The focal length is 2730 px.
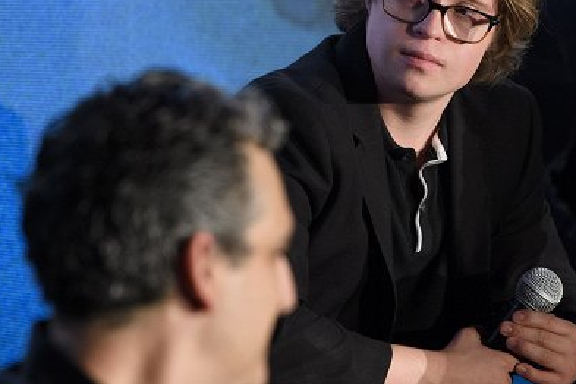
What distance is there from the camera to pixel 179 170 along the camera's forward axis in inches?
101

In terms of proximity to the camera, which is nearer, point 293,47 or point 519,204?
point 519,204

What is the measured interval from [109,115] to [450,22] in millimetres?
2694

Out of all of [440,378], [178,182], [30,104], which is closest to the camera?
[178,182]

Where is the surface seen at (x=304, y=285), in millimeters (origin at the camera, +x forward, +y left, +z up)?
(4988, -29, -170)

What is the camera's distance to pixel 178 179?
2564 mm

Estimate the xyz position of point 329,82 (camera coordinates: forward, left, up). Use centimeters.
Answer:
(535, -8, 21)

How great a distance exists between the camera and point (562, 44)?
23.4 ft

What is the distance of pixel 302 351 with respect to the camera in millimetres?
4891

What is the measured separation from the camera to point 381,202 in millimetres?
5322

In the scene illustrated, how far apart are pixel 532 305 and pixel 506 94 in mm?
825

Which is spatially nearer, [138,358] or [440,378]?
[138,358]

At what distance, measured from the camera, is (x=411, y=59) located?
5.21 meters

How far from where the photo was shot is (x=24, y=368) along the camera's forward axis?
8.97 feet

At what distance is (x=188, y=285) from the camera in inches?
103

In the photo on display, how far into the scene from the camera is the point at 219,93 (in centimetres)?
270

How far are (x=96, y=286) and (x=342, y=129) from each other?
8.73ft

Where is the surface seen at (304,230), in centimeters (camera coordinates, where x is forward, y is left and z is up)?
(504, -3, -7)

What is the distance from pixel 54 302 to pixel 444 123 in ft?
10.0

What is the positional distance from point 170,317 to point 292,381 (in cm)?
233

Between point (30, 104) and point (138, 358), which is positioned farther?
point (30, 104)

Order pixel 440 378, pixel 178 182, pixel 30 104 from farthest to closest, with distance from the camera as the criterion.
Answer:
pixel 30 104
pixel 440 378
pixel 178 182

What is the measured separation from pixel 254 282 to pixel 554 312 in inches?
122
